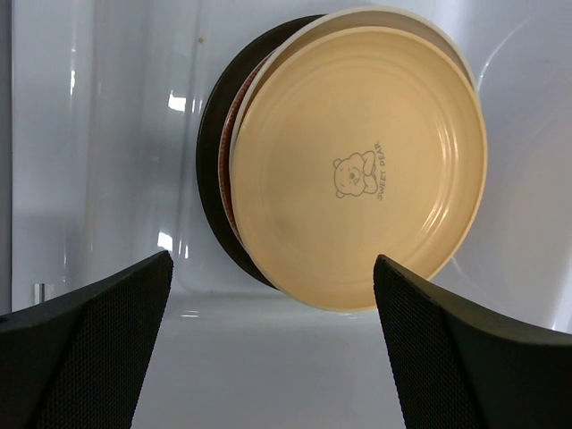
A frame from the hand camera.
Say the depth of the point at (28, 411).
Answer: Depth: 2.8 inches.
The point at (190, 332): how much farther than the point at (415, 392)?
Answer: Roughly 8.3 inches farther from the camera.
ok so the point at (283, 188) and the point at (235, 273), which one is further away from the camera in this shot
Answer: It would be the point at (235, 273).
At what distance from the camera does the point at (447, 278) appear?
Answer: Approximately 12.5 inches.
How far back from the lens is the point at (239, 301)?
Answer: 12.4 inches.
